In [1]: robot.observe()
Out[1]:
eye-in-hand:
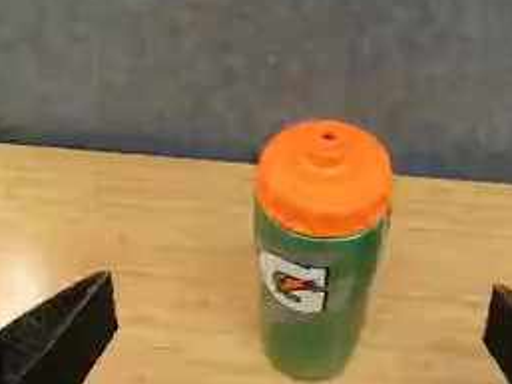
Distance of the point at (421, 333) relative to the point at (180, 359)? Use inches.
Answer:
7.8 inches.
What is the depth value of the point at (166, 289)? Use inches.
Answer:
16.8 inches.
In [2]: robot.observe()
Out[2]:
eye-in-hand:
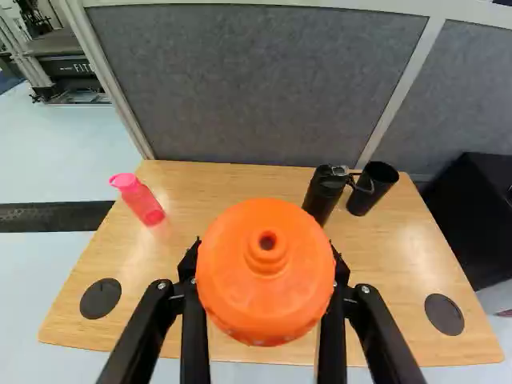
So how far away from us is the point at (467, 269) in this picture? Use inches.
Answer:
25.1 inches.
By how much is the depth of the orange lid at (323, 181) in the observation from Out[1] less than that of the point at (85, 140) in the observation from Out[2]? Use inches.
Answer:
70.8 inches.
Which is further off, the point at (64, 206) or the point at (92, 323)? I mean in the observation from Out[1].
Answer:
The point at (64, 206).
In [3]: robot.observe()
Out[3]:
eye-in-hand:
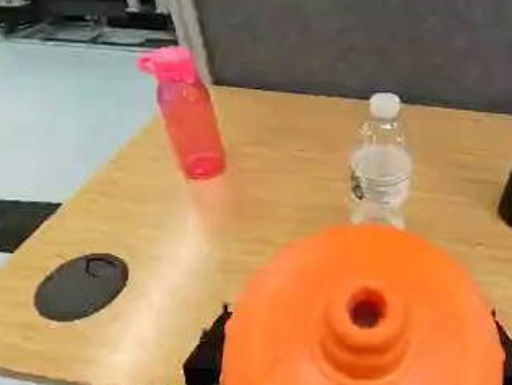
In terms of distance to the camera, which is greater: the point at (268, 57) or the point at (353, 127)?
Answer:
The point at (268, 57).
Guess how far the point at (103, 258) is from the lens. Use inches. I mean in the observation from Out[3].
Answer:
20.6 inches.
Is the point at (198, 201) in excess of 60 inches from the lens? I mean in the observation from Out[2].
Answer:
No.
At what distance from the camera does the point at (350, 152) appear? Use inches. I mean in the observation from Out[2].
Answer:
29.0 inches.
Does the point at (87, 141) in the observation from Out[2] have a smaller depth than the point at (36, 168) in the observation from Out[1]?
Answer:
No.
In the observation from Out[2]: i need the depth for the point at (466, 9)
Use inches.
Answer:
15.9 inches.
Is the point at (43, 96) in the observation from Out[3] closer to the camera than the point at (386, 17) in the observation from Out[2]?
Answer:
No.
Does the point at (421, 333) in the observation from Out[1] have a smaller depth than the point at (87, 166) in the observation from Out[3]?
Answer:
Yes.
